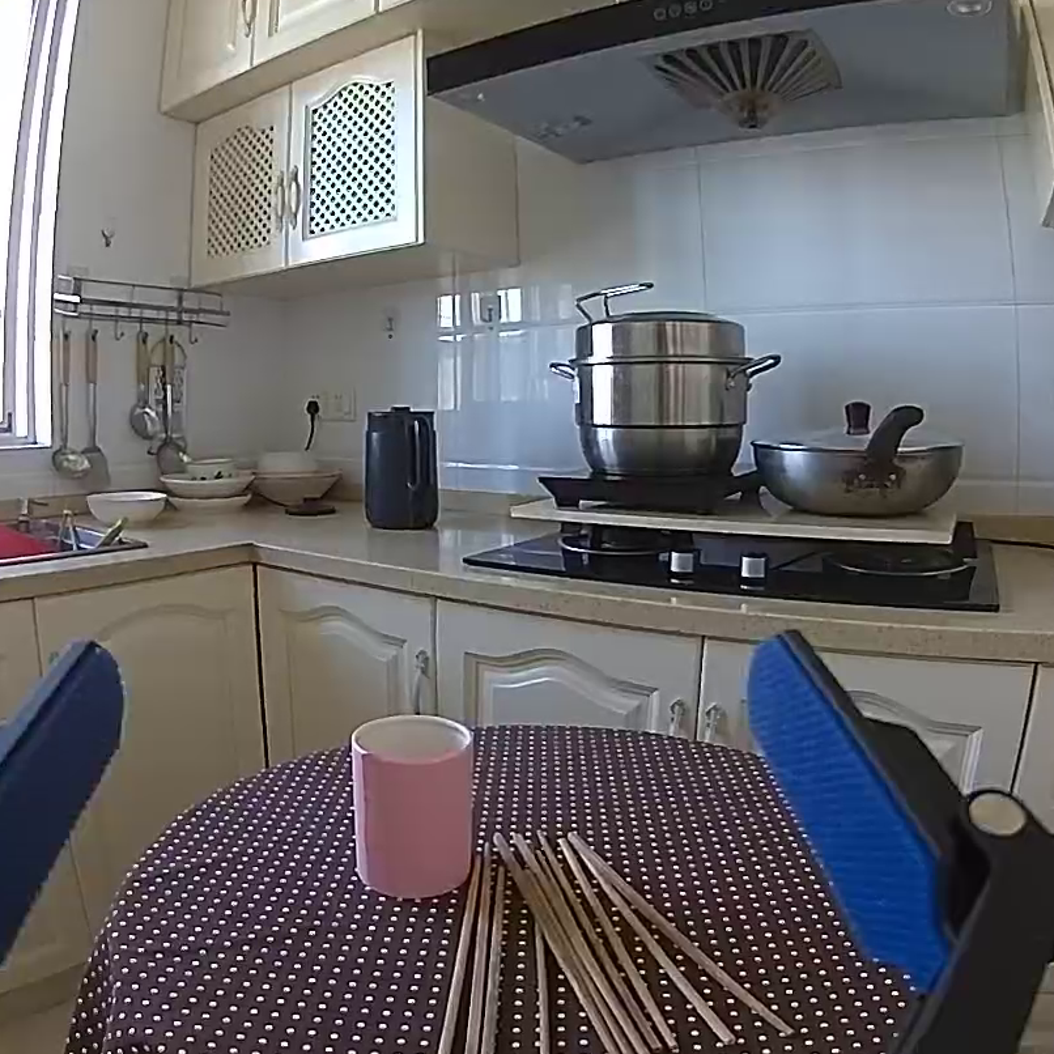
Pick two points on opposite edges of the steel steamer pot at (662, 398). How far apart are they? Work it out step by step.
Physical size ≈ 30.8 cm
Opposite edges: (560, 373), (745, 412)
Size in the image = √((745 - 560)² + (412 - 373)²) = 189 px
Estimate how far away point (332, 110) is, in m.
1.670
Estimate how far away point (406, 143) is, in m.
1.533
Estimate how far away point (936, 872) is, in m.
0.067
